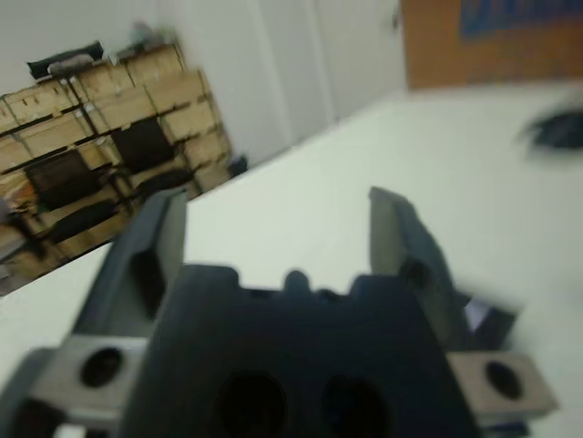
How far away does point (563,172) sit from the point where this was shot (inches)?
Maybe 12.8 inches.

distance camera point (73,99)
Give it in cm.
Somewhere near 207.4 centimeters.

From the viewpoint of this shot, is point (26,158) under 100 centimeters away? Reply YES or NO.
NO

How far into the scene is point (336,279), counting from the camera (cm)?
The camera is 28.8 centimeters from point (336,279).

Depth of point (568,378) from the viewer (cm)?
Maybe 15.9 centimeters.

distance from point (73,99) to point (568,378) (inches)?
That's roughly 110.4 inches.

